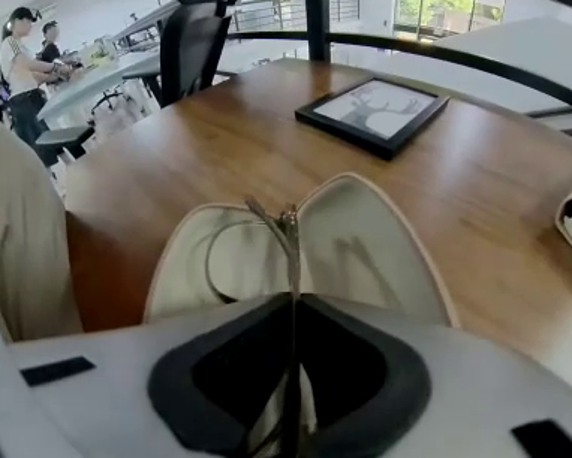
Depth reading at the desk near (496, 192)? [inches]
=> 6.8 inches
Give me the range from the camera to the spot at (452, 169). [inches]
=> 7.8 inches
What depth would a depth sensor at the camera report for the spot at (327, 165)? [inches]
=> 9.1 inches
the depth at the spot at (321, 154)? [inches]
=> 9.5 inches
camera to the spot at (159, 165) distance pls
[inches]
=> 10.9 inches
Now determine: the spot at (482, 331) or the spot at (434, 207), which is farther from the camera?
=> the spot at (434, 207)
